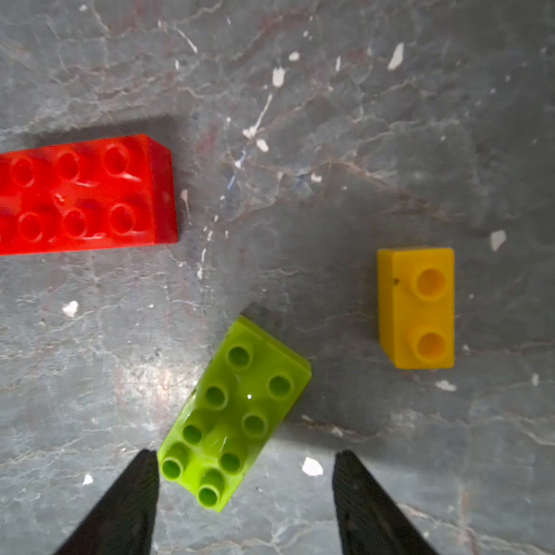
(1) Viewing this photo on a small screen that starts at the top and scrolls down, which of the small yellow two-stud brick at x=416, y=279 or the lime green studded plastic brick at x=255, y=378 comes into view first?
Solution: the small yellow two-stud brick
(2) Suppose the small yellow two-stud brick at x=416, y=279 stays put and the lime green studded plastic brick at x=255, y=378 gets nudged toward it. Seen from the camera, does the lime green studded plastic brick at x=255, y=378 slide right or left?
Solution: right
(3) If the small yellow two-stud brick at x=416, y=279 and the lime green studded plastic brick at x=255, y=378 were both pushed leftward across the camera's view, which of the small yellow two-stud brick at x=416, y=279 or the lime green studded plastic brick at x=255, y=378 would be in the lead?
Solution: the lime green studded plastic brick
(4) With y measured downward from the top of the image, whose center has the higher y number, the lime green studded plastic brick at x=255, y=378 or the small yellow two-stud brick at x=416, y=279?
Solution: the lime green studded plastic brick
